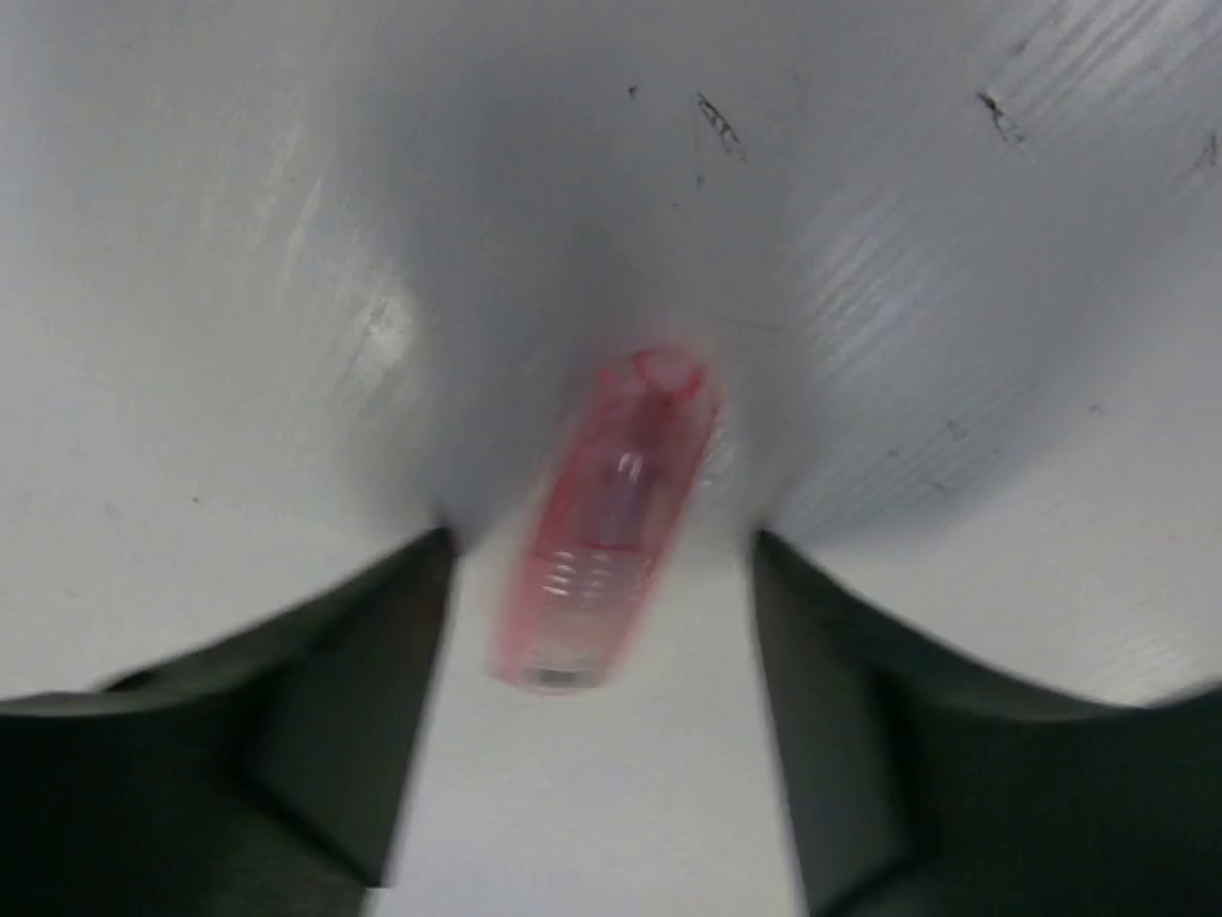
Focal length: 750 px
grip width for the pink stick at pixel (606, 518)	2.5 cm
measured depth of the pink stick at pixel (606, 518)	13.4 cm
